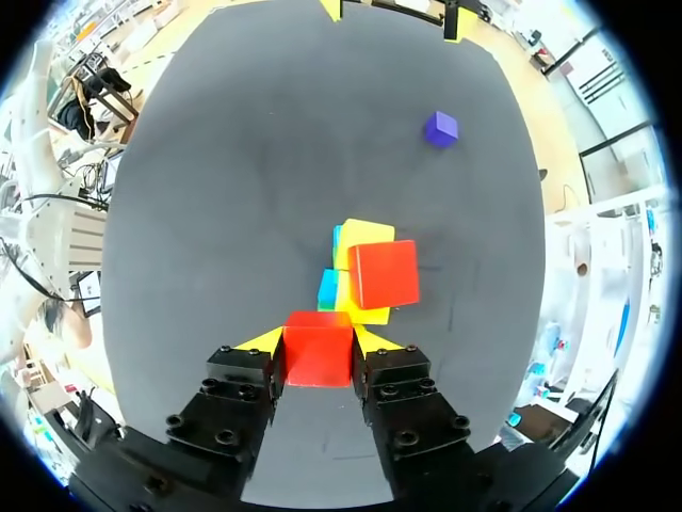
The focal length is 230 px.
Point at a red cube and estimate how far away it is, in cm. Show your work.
Position in the image: (385, 276)
Opposite edges: (381, 243), (386, 306)
Span in pixels = √((386 - 381)² + (306 - 243)²) = 63 px
Actual span ≈ 3.0 cm
Distance from the camera = focal length × actual span / span in pixels = 230 × 3.0 / 63 = 11.0 cm
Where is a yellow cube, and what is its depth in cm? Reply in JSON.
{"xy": [356, 232], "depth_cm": 13.0}
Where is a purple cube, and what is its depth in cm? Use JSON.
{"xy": [441, 132], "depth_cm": 20.9}
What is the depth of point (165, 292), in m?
0.204
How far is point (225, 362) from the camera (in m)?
0.062
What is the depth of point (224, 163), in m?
0.217
